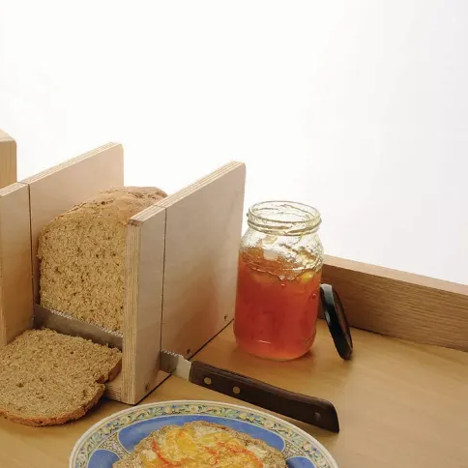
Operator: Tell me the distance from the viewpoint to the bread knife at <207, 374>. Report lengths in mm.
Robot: roughly 929 mm
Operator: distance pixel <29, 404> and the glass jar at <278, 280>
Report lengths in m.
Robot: roughly 0.216 m
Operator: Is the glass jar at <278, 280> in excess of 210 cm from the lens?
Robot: nope
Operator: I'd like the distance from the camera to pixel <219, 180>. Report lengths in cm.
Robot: roughly 97.6 cm
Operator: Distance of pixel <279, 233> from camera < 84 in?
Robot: yep
